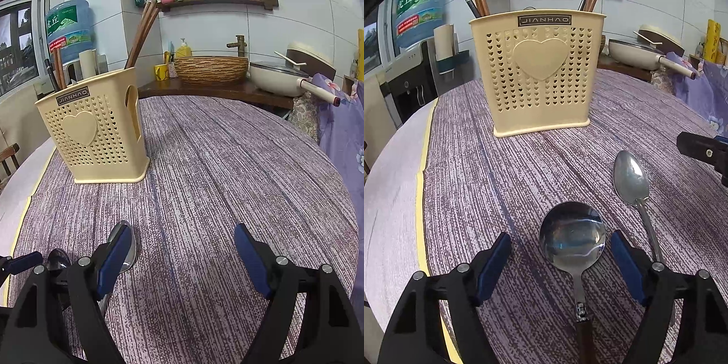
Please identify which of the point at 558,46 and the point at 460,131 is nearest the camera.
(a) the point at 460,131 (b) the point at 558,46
b
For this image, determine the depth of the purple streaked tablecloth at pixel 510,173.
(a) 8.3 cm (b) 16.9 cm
b
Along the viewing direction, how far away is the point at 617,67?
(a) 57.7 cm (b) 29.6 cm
a
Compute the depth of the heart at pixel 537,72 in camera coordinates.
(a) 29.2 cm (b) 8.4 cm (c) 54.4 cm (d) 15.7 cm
d
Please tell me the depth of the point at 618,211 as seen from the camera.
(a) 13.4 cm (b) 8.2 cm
a
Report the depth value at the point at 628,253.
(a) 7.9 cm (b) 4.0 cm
a
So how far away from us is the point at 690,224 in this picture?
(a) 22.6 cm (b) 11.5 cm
b
